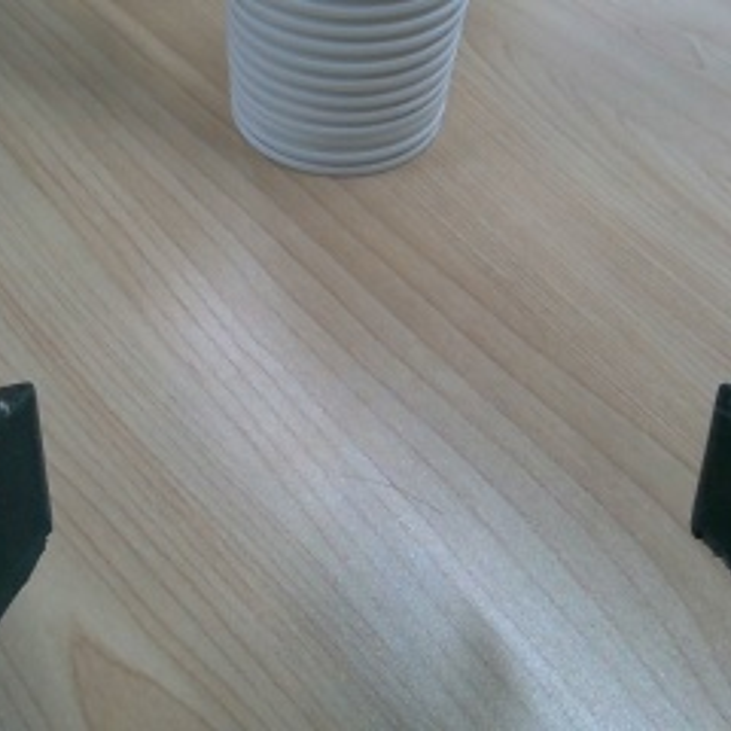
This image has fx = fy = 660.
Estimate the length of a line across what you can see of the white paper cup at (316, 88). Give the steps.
Real span ≈ 6.6 cm
Opposite edges: (233, 88), (446, 88)
Span in pixels = 446 − 233 = 213 px
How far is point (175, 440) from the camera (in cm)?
16.3
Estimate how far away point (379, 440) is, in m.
0.164
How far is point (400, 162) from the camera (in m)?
0.215
